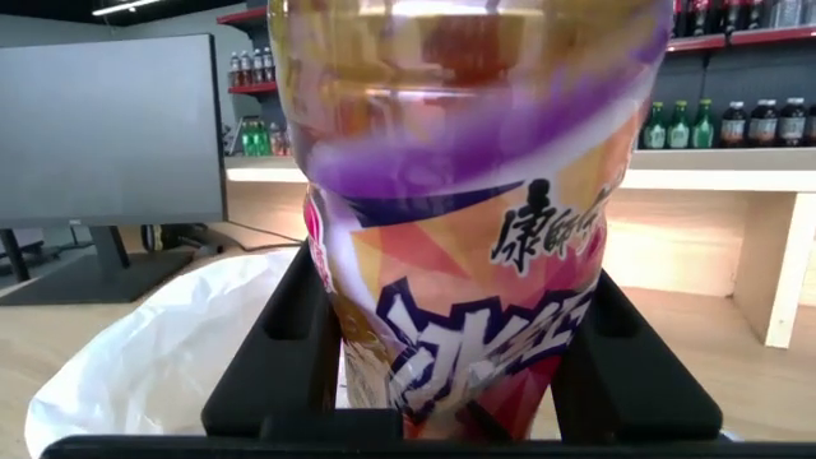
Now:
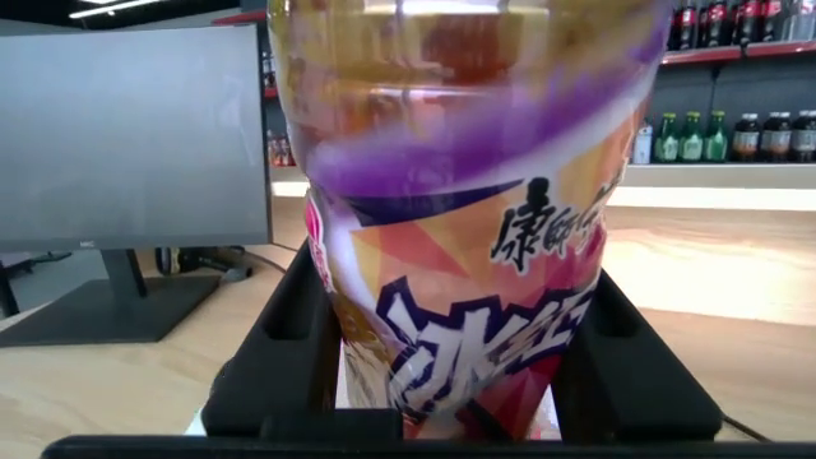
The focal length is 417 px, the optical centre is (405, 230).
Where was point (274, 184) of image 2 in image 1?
[229, 170]
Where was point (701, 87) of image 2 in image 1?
[691, 76]
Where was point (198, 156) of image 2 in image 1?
[164, 147]
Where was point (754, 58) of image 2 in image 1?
[738, 46]
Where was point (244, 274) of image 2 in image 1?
[215, 251]
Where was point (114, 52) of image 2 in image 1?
[93, 61]
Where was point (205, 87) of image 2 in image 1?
[169, 89]
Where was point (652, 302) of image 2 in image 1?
hidden
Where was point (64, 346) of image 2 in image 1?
[57, 305]
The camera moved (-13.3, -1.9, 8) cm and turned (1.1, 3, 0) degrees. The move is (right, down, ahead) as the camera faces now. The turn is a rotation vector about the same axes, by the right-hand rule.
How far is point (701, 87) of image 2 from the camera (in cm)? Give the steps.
Match in image 1: (691, 76)
Lens distortion: small
Corrected for the turn = (691, 76) rotated by (-1.1, -3, 0) degrees = (658, 90)
Shift in x = 658 - 701 = -43 px
Pixels from centre = 658 - 405 = 253 px
Depth = (focal length · move right - pixels from centre · move ahead) / shift = (417 · (-13.3) - 253 · 8) / (-43) = (-5546.1 - 2024) / (-43) = -7570.1 / (-43) = 176.0 cm
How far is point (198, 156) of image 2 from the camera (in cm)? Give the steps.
Match in image 1: (164, 147)
Lens distortion: small
Corrected for the turn = (164, 147) rotated by (-1.1, -3, 0) degrees = (135, 153)
Shift in x = 135 - 198 = -63 px
Pixels from centre = 135 - 405 = -270 px
Depth = (focal length · move right - pixels from centre · move ahead) / shift = (417 · (-13.3) - (-270) · 8) / (-63) = (-5546.1 - (-2160)) / (-63) = -3386.1 / (-63) = 53.7 cm
